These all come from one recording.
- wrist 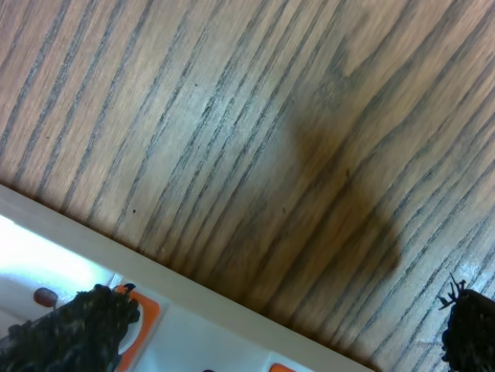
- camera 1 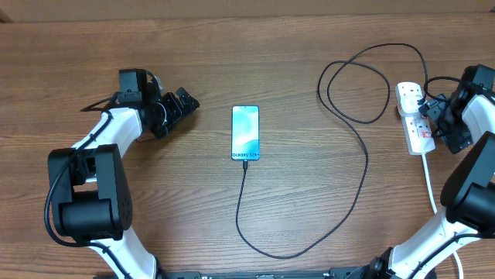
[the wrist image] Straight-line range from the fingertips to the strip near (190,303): 3.4 cm.
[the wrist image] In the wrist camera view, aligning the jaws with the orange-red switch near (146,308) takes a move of 4.4 cm to the left and 0.7 cm down.
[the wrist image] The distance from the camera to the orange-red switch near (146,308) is 10.3 cm.
